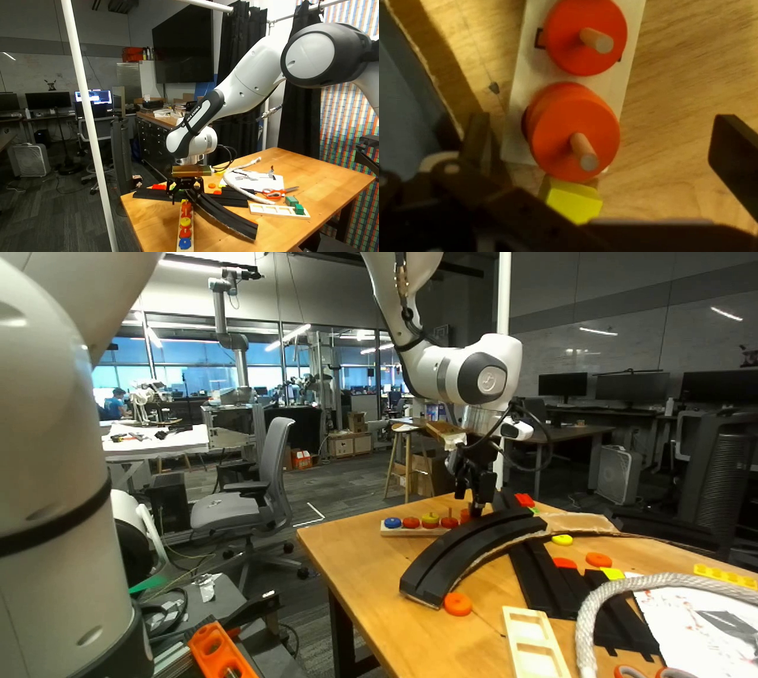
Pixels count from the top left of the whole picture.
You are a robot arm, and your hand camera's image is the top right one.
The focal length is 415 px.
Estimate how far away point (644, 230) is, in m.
0.093
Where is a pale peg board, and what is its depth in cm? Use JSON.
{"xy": [528, 66], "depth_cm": 19.0}
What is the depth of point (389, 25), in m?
0.150
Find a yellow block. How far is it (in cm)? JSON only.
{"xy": [573, 201], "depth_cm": 18.6}
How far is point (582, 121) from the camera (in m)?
0.167
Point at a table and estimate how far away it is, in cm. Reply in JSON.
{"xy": [704, 38], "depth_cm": 20.7}
